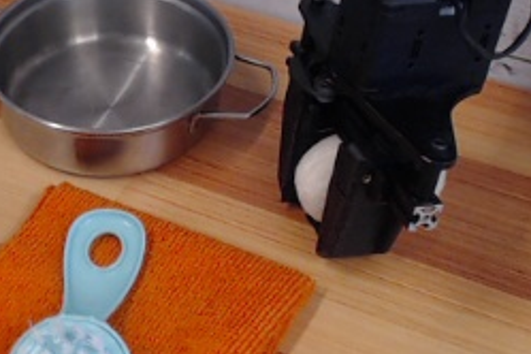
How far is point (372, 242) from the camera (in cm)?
45.1
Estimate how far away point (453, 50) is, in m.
0.415
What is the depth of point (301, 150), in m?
0.464
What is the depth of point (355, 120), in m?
0.438
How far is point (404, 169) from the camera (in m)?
0.417
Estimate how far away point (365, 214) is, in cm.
44.1
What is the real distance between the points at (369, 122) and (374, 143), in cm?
1.9
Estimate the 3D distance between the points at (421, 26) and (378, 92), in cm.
2.5
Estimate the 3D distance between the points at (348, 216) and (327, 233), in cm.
1.8
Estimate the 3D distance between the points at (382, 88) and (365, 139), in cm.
2.0
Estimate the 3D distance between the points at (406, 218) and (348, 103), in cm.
5.6
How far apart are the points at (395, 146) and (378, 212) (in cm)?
3.5
